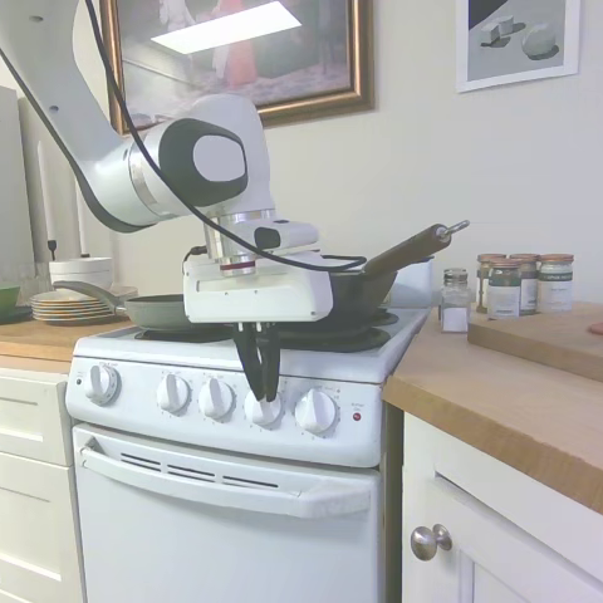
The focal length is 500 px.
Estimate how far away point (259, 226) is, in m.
0.54
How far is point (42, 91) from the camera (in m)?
0.48
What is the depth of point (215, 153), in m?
0.48
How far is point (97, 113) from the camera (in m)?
0.53
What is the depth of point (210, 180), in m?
0.48
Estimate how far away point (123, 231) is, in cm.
57.4
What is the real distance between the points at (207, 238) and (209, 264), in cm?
4.6
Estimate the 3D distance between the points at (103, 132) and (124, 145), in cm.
4.6
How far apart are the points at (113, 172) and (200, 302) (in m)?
0.19
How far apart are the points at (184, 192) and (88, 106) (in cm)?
15.5
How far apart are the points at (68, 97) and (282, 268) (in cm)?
27.8
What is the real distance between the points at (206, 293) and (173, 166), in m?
0.20
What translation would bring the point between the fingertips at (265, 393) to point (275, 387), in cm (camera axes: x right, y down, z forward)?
1.2, -0.8, -0.3
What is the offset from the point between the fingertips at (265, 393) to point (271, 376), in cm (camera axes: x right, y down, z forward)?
0.7, -2.3, -1.3
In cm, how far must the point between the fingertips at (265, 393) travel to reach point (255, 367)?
3.6
